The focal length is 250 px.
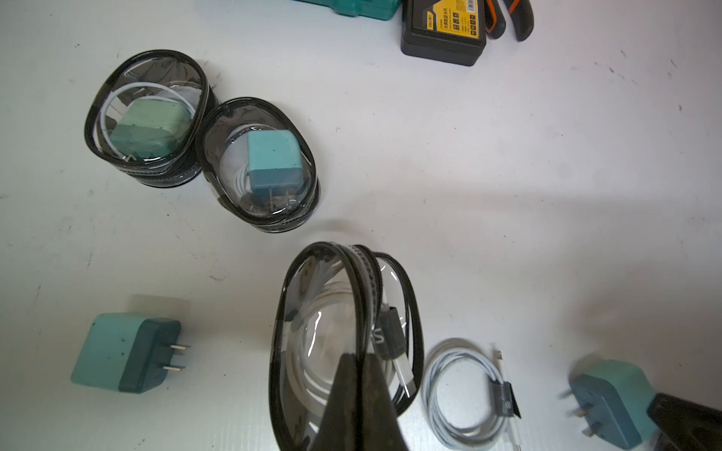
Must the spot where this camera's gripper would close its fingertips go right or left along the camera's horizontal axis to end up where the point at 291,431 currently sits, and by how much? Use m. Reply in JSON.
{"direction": "left", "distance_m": 0.031}

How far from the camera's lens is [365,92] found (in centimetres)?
26.1

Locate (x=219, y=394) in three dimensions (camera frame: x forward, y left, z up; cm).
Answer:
(18.0, 10.1, -11.4)

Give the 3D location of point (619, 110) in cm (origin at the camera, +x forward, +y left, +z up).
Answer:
(29.4, -30.3, 12.6)

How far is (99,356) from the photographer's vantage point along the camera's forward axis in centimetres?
15.8

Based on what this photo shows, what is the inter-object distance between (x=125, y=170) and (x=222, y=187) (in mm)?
71

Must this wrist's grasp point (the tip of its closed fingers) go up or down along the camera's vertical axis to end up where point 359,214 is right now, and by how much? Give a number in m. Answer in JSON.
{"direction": "up", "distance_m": 0.059}

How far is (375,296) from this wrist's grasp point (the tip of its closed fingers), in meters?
0.029

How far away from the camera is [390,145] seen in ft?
0.812

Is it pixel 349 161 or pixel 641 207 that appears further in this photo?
pixel 641 207

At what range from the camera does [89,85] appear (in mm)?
233

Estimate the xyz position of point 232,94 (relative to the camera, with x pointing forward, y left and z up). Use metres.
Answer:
(0.244, 0.124, 0.118)

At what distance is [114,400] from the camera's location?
174 millimetres

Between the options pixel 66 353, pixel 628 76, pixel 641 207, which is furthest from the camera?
pixel 628 76

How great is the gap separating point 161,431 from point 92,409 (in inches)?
1.93

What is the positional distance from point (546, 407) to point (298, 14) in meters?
0.425

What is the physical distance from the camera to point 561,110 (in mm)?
284

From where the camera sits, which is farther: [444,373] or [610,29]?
[610,29]

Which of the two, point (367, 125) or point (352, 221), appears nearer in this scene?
point (352, 221)

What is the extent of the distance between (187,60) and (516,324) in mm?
343

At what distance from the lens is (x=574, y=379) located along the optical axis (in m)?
0.210

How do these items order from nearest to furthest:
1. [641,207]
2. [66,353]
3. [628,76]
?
[66,353], [641,207], [628,76]

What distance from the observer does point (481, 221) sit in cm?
23.7

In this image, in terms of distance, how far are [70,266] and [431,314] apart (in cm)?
28.5

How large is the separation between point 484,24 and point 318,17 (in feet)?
0.599

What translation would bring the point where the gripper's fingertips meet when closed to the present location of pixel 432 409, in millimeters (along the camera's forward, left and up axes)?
(95, -55, -80)

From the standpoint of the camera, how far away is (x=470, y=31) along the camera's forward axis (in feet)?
0.867
